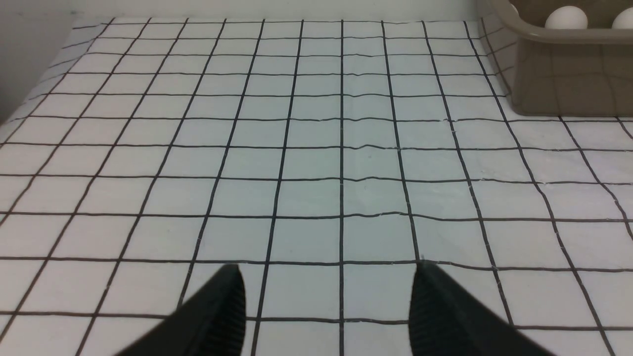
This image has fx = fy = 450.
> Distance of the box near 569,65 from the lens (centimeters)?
Maybe 34.6 cm.
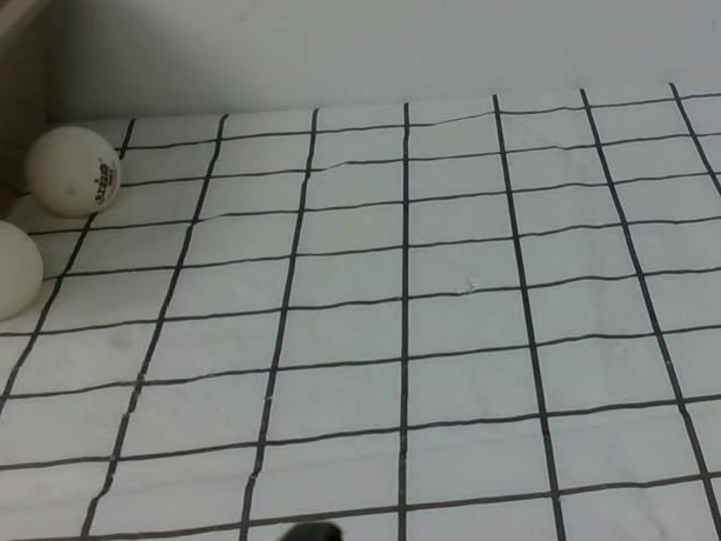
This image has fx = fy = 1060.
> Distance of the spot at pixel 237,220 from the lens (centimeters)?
Maybe 50.2 cm.
